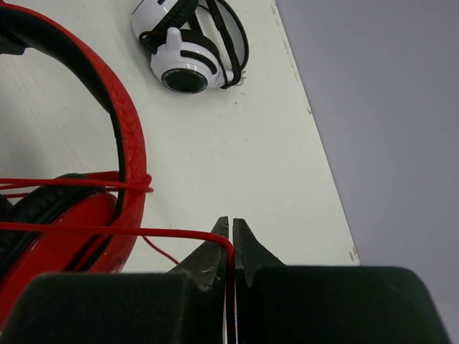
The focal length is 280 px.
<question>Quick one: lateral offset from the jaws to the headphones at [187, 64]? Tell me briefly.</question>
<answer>Just about 5.5 centimetres left.</answer>
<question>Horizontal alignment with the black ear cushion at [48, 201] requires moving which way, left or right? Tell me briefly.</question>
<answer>Easy: left.</answer>
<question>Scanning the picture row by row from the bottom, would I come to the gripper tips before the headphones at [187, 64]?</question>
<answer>Yes.</answer>
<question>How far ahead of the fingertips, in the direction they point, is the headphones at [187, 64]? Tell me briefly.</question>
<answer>Looks like 27.2 centimetres.</answer>
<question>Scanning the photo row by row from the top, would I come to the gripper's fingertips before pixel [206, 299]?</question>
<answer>Yes.</answer>
